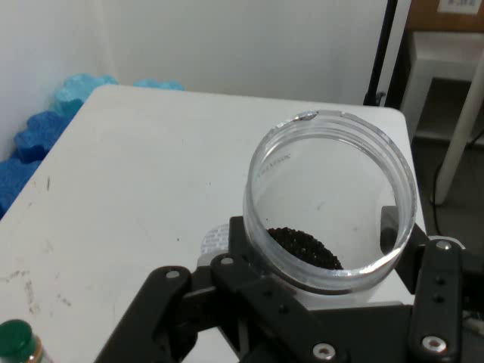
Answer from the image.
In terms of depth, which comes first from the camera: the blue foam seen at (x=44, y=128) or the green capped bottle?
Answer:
The green capped bottle.
